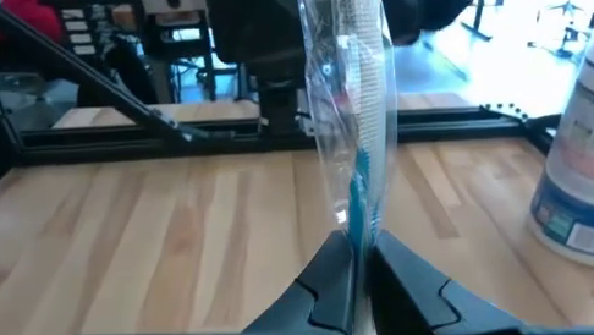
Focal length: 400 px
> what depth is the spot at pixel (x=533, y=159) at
It's roughly 51.6 centimeters from the lens.
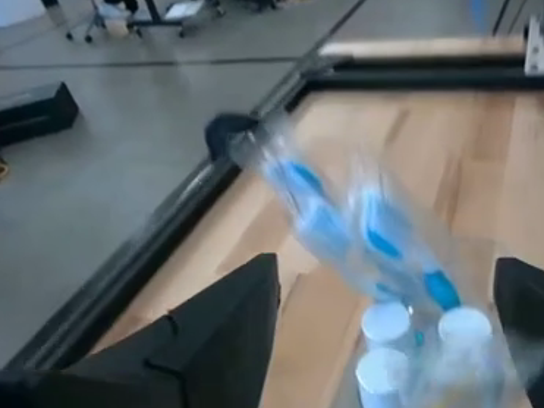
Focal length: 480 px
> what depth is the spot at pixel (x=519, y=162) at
It's roughly 43.1 centimeters from the lens.
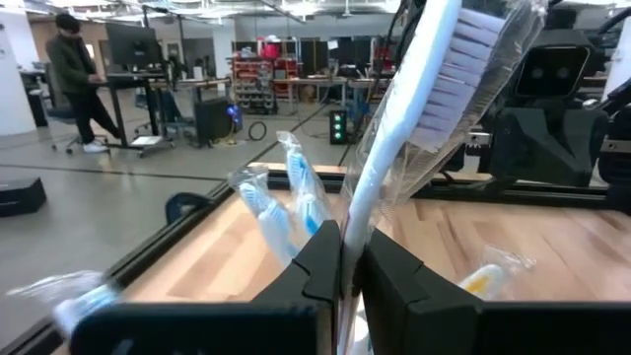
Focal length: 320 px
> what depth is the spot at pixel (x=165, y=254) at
It's roughly 46.6 centimeters from the lens.
